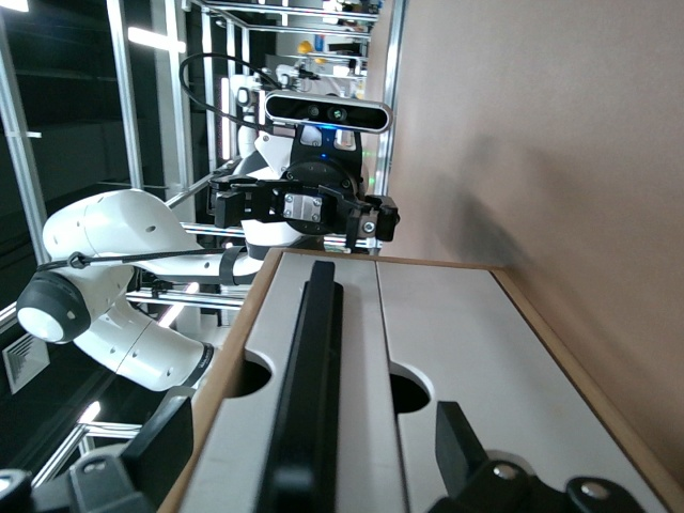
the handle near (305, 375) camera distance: 17 centimeters
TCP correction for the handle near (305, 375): Left: 1 centimeter, then up: 1 centimeter
